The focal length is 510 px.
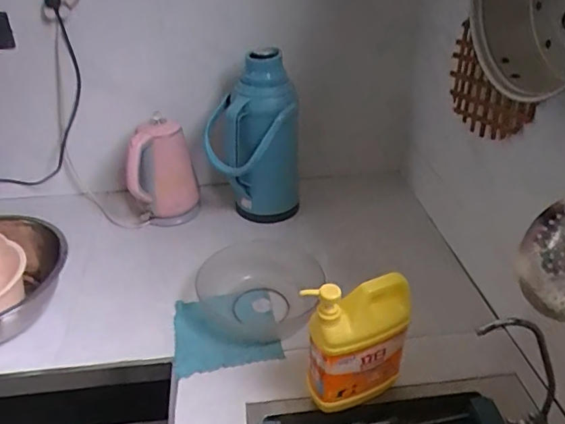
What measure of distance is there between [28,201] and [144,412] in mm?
662

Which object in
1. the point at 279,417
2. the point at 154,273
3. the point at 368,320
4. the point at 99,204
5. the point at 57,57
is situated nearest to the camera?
the point at 368,320

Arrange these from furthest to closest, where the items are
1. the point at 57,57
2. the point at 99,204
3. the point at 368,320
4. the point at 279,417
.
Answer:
the point at 99,204, the point at 57,57, the point at 279,417, the point at 368,320

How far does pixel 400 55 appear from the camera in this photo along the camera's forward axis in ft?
4.87

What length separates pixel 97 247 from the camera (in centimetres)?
119.6

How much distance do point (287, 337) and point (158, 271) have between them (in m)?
0.37

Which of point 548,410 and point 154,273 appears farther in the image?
point 154,273

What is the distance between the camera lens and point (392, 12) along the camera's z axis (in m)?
1.31

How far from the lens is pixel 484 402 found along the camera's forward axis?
2.679 feet

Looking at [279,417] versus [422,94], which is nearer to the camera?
[279,417]

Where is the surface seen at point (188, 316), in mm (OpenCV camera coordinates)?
(-176, 197, 960)

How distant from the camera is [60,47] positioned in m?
1.07

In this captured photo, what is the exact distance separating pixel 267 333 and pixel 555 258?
1.656ft

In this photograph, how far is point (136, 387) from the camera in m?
0.91

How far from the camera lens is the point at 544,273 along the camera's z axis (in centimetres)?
62.2

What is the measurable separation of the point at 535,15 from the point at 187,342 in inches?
29.98

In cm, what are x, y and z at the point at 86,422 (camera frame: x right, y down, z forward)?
(-37.8, 40.7, 98.4)

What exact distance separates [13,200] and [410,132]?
1035 millimetres

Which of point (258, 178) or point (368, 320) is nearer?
point (368, 320)

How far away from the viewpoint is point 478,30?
29.54 inches

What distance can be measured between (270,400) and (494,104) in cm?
60.6

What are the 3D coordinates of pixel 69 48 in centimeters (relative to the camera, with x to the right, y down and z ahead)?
(-46.0, -35.4, 110.1)

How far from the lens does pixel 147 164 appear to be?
1138 mm
